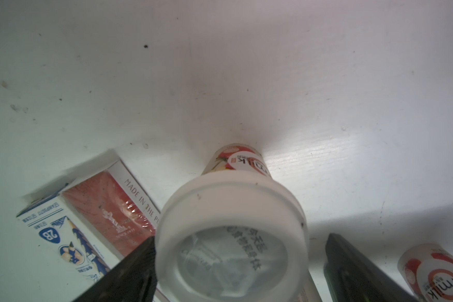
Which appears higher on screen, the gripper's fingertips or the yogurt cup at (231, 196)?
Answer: The yogurt cup at (231, 196).
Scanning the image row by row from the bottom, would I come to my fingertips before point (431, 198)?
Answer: Yes.
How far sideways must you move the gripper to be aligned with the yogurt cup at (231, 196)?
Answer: Left: 0.5 centimetres.
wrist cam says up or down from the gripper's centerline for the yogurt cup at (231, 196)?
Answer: Up.
